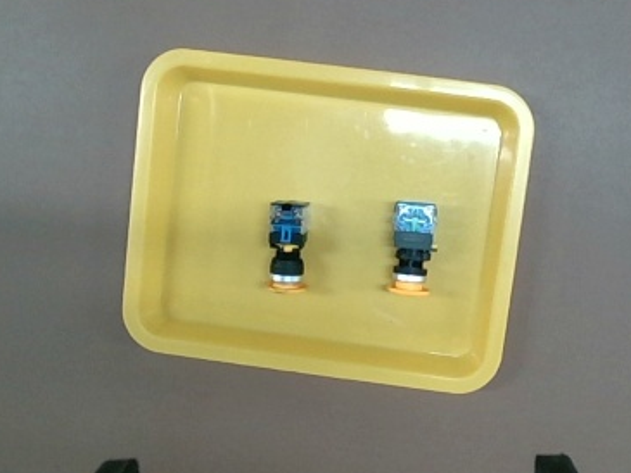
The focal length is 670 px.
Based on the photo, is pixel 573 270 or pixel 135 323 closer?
pixel 573 270

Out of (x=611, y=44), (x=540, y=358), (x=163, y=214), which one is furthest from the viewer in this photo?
(x=163, y=214)

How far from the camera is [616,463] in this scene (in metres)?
0.57

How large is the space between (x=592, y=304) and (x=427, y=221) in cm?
16.4

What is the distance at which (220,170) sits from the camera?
0.60m

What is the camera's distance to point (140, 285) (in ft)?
1.97

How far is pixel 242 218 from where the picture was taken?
1.986ft

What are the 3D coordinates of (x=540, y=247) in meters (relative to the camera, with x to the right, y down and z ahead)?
(0.194, 0.010, 0.562)

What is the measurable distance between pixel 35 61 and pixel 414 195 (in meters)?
0.36

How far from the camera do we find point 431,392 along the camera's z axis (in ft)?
1.94

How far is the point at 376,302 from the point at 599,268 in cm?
19.6

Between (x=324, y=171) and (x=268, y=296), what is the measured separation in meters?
0.12

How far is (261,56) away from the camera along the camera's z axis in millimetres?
585

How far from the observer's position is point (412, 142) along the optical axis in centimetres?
57.2

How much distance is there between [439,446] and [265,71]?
1.191 feet

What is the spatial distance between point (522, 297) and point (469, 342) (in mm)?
62

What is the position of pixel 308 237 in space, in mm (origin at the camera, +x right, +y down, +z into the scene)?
(-5, 1, 597)

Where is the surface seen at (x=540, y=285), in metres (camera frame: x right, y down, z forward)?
(0.195, 0.043, 0.566)

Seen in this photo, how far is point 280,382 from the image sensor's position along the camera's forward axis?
61.4cm

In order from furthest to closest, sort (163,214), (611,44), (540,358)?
(163,214)
(540,358)
(611,44)

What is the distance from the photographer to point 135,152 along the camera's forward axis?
60.7 cm

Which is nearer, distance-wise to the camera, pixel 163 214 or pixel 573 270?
pixel 573 270
